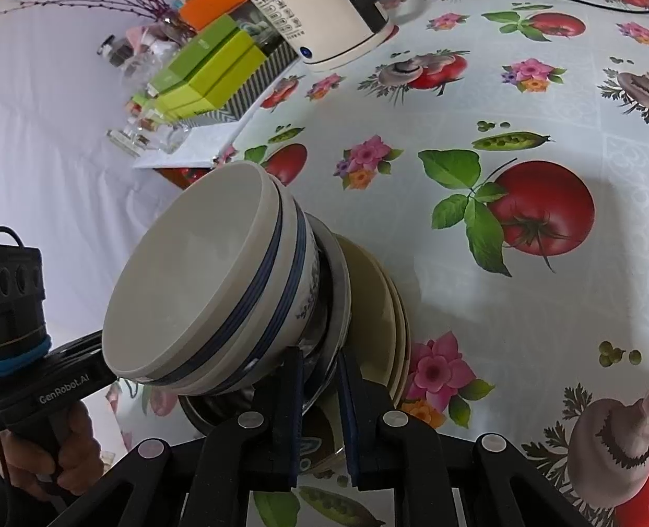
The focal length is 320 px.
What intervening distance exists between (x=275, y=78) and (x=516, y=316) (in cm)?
52.1

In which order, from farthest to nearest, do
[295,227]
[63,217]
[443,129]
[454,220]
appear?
[63,217] > [443,129] > [454,220] > [295,227]

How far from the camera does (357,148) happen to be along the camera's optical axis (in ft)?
0.87

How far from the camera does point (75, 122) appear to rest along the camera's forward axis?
0.76m

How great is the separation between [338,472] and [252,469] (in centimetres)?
11.9

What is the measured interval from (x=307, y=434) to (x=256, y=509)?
0.09m

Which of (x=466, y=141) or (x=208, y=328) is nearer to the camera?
(x=208, y=328)

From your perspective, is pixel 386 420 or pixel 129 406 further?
pixel 129 406

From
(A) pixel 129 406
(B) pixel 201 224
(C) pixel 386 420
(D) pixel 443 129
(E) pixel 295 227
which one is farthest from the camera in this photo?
(A) pixel 129 406

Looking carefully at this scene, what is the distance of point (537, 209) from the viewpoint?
15.5 cm

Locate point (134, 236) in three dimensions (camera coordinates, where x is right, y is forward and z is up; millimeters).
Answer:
(-691, 1024, 105)

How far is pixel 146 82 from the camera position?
68.4 cm

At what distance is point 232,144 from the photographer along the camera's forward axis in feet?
1.38

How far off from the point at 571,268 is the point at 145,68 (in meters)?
0.93

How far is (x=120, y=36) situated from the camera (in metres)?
0.71

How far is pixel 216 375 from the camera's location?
10.5 cm

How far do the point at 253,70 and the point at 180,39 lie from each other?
0.45 meters

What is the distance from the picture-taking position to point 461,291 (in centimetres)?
16.4

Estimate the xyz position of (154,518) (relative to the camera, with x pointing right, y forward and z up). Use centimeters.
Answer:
(-3.4, 4.2, -5.1)

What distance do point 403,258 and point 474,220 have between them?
0.163 ft

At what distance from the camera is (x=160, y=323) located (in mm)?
153

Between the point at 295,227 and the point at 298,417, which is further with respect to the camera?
the point at 295,227

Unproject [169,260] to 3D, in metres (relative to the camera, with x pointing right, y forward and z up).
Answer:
(-0.085, 0.163, 0.002)
